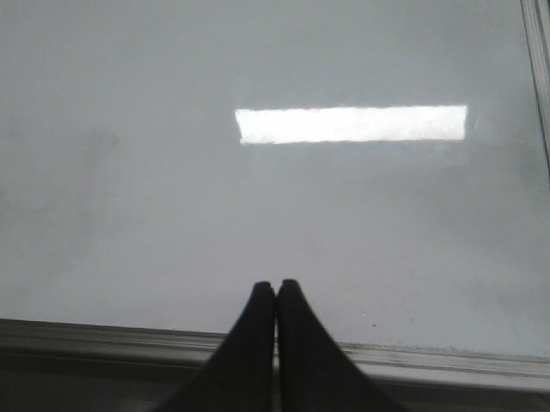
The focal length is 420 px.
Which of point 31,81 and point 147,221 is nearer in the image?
point 147,221

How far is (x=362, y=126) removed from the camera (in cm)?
30.1

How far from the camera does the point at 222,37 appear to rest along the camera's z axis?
0.337 meters

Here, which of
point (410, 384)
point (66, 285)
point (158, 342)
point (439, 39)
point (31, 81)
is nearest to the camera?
point (410, 384)

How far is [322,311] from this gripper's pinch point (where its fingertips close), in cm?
15.5

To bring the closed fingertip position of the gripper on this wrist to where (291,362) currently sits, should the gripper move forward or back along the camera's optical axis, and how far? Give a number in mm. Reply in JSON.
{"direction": "back", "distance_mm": 43}

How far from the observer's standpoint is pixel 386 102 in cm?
30.4

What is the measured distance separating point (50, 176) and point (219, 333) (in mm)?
174

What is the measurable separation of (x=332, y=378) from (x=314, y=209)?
21.8 cm

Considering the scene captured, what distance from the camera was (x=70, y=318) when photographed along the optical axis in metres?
0.280

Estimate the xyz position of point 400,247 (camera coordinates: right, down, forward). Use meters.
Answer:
(0.079, 0.033, 0.271)

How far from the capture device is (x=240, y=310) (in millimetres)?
270

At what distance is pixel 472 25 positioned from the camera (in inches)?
12.41

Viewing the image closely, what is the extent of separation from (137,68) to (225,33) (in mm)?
76

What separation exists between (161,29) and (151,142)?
101 mm

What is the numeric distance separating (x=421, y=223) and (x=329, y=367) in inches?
8.68

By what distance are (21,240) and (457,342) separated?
299 mm

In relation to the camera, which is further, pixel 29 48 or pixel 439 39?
pixel 29 48

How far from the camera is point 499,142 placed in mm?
286

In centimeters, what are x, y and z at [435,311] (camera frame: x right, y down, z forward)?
(9.5, 6.9, 25.8)

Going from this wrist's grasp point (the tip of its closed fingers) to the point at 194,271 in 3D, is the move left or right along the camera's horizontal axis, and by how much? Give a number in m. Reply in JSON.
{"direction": "left", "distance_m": 0.057}

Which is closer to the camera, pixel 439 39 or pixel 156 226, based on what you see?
pixel 156 226

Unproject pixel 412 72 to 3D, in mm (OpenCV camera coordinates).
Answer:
(98, -91, 310)

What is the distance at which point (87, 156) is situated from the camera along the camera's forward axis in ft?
1.039

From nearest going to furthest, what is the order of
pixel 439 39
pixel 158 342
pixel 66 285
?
pixel 158 342
pixel 66 285
pixel 439 39

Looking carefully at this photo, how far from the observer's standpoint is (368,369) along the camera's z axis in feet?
0.817

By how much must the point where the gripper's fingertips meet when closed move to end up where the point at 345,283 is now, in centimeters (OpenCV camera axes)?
(4.2, 2.3, 15.1)
